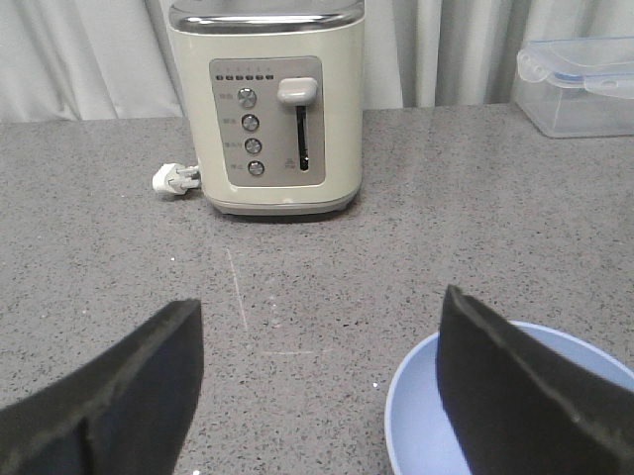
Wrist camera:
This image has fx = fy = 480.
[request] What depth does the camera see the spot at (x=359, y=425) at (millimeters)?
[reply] That's 284 mm.
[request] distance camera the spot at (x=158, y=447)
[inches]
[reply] The spot at (x=158, y=447) sits about 3.4 in away.
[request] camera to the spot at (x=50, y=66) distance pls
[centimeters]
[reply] About 62.2 cm from the camera.
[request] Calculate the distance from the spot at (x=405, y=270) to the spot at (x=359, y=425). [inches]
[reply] 5.4 in or so.
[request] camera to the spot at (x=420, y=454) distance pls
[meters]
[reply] The spot at (x=420, y=454) sits about 0.250 m away.
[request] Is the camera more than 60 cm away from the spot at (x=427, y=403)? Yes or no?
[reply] no
